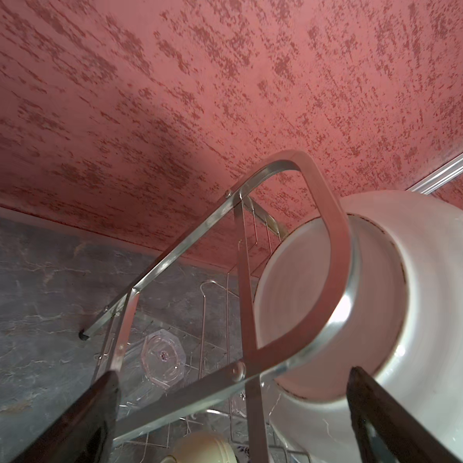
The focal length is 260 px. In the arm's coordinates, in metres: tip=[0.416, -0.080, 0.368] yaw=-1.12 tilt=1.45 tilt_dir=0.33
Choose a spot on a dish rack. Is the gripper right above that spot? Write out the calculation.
Dish rack: pixel (190, 403)
Spot straight below the gripper: below the image
Error right in the image ≈ 0.038 m
Error up in the image ≈ 0.027 m
Image right, in the arm's axes = (cos(yaw), sin(yaw)) = (cos(-1.12), sin(-1.12)) = (0.436, -0.900)
Image up, in the arm's axes = (-sin(yaw), cos(yaw)) = (0.900, 0.436)
Move = error right × image right + error up × image up = 0.038 × (0.436, -0.900) + 0.027 × (0.900, 0.436) = (0.041, -0.022) m
Target = tip + move = (0.416, -0.080) + (0.041, -0.022) = (0.457, -0.102) m
Length of the move = √(0.041² + (-0.022)²) = 0.047 m
Lined up (within 0.02 m)? 0.047 ≥ 0.02, so no
